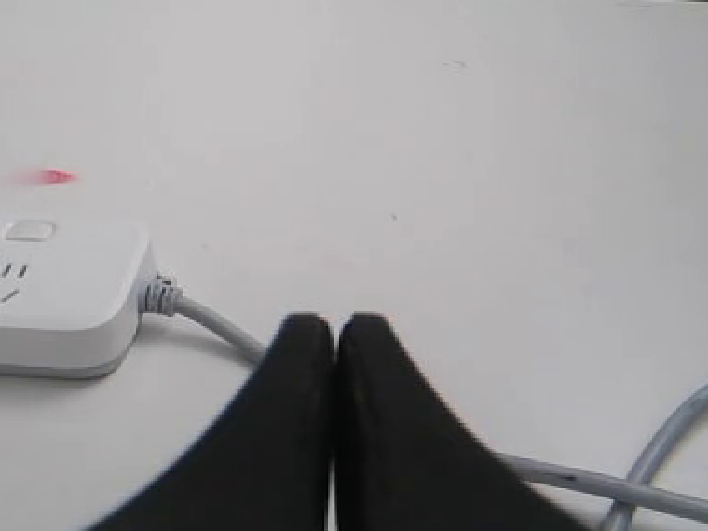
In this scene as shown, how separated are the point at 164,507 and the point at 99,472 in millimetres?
269

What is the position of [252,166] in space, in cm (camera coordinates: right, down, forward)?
(-5.3, -5.1, 47.4)

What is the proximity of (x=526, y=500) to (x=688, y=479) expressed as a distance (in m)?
0.287

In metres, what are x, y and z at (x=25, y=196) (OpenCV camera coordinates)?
(-0.161, -0.034, 0.445)

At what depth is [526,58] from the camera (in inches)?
22.97

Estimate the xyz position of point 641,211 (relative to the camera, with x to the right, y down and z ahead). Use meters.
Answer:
(0.142, -0.027, 0.460)

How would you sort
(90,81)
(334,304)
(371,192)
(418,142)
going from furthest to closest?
(90,81) > (418,142) > (371,192) > (334,304)

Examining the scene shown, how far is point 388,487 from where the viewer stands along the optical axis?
0.078 m

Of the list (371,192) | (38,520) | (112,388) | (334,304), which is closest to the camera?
(38,520)

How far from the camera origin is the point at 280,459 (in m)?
0.082

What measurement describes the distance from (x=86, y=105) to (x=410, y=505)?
480 millimetres

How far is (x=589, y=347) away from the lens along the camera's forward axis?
386mm

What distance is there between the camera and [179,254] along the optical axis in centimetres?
41.8

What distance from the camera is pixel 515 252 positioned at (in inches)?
16.98

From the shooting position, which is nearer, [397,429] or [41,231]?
[397,429]

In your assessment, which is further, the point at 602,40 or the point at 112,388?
the point at 602,40

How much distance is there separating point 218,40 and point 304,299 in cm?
25.5

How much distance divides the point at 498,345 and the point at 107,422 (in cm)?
15.7

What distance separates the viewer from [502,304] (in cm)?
40.3

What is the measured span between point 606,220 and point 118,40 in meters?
0.327

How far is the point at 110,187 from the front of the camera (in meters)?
0.456

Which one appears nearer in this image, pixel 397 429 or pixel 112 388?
pixel 397 429

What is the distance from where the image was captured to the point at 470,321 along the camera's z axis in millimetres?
394
